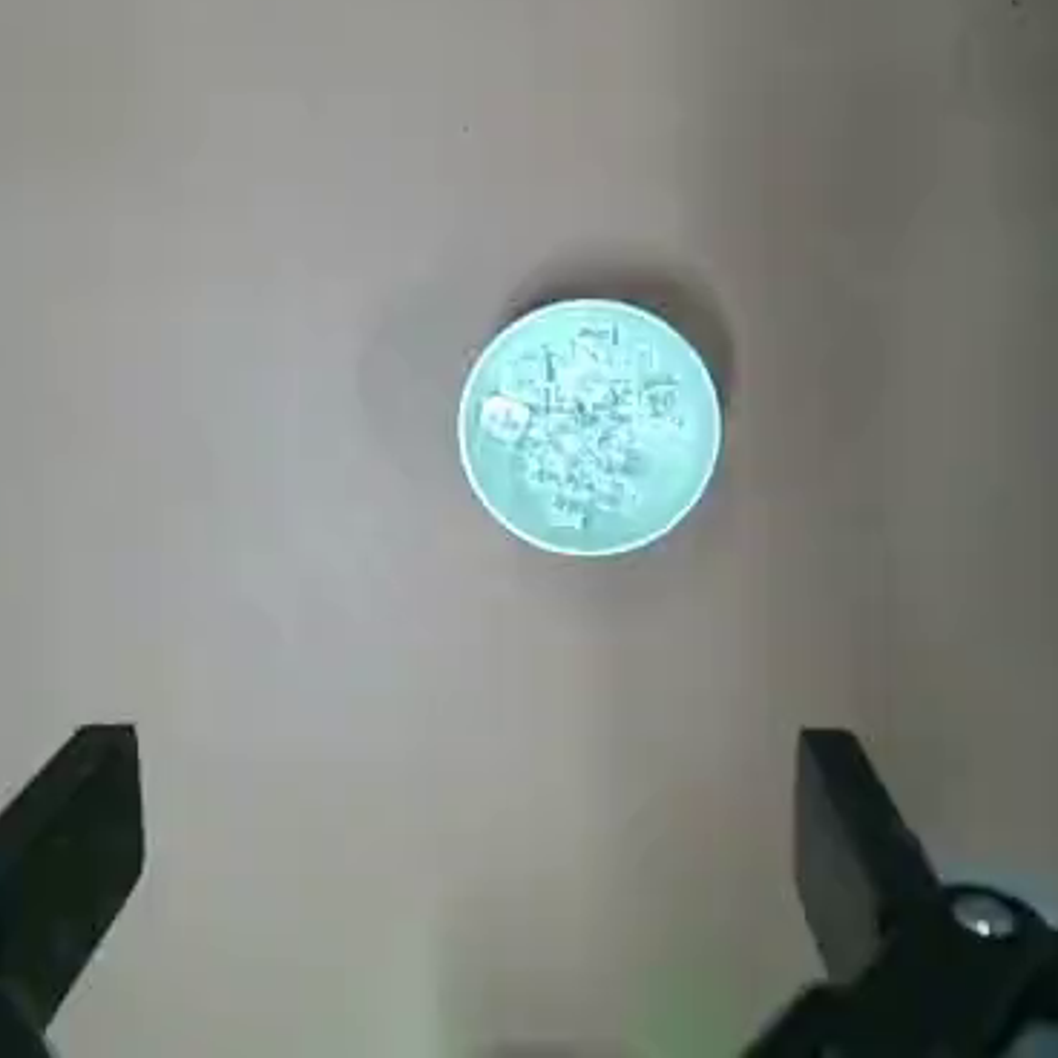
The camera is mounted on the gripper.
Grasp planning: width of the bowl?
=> 5.5 inches
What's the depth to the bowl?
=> The bowl sits about 23.5 inches away.
